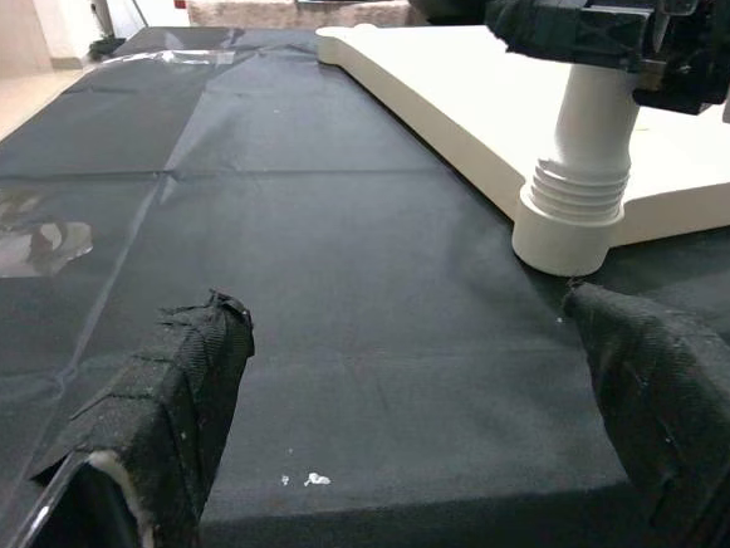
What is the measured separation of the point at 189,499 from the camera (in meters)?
0.075

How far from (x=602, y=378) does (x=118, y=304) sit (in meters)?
0.229

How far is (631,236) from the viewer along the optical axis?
0.973ft

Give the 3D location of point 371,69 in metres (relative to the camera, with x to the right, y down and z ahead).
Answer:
(0.007, -0.220, 0.539)

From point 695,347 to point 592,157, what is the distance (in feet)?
0.648

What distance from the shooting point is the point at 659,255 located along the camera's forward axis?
29.5cm

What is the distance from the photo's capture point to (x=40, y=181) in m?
0.358

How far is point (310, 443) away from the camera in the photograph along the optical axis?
189 millimetres

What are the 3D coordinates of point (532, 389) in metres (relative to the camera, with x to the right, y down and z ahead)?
(0.070, 0.048, 0.211)

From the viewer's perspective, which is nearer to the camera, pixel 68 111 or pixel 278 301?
pixel 278 301

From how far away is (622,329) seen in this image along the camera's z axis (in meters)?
0.084

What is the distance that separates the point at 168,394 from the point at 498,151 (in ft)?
1.016

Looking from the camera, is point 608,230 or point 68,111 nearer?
point 608,230

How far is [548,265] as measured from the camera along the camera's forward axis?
279mm

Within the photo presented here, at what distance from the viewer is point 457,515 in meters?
0.169

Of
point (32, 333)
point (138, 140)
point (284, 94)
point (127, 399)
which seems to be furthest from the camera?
point (284, 94)

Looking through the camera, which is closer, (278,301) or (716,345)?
(716,345)

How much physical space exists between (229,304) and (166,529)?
0.040 m

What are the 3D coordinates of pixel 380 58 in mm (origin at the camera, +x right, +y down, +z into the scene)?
(17, -237, 551)

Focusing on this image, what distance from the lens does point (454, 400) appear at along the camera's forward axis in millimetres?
206

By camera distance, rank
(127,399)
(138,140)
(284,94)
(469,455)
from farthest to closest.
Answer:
(284,94), (138,140), (469,455), (127,399)

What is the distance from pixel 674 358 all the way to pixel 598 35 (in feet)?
0.504

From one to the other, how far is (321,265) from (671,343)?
22.0 cm
